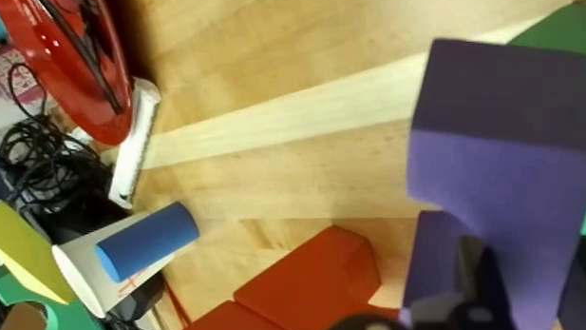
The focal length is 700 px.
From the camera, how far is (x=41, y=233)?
761 mm

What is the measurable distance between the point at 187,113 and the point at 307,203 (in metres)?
0.13

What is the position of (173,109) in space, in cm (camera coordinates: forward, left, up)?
(52.1, 8.3, 3.9)

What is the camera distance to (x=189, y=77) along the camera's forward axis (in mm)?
474

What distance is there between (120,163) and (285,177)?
25.7 cm

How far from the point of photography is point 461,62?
165mm

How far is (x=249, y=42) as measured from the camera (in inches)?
15.45

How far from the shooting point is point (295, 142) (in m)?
0.40

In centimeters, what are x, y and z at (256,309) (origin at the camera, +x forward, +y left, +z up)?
(36.5, 1.8, -7.5)

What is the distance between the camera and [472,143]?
0.14m

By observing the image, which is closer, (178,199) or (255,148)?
(255,148)

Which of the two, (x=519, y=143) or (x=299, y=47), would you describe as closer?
(x=519, y=143)

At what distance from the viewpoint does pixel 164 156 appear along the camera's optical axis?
579 mm

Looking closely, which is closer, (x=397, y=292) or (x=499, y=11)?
(x=499, y=11)

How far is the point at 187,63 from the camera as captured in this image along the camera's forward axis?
467 mm

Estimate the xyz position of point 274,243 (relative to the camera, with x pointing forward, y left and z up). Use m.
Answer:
(0.497, 0.012, -0.056)

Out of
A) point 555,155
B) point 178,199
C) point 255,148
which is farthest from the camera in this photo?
point 178,199

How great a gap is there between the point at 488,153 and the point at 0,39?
0.68 metres

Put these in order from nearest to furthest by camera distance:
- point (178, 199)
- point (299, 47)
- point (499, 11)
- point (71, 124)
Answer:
point (499, 11) < point (299, 47) < point (178, 199) < point (71, 124)

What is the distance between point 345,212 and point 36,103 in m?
0.44

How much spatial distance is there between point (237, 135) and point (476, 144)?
1.058ft

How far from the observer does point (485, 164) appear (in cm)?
14.5

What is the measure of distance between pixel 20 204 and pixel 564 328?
2.291 feet
